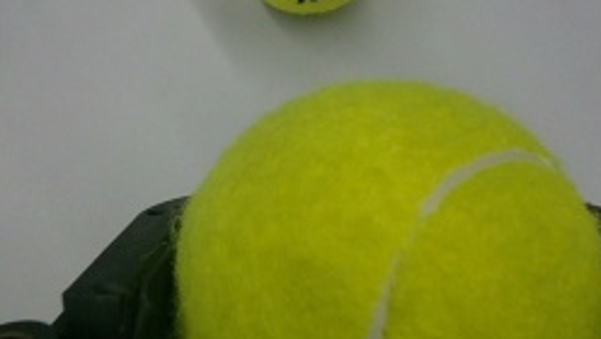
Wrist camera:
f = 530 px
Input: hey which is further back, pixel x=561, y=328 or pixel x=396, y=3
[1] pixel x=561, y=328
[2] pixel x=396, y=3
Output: 2
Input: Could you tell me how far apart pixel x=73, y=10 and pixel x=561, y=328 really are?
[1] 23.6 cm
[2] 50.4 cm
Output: 1
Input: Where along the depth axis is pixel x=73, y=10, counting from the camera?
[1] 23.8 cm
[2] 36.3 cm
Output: 1
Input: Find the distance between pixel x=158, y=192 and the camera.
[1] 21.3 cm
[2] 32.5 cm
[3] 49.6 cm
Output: 1
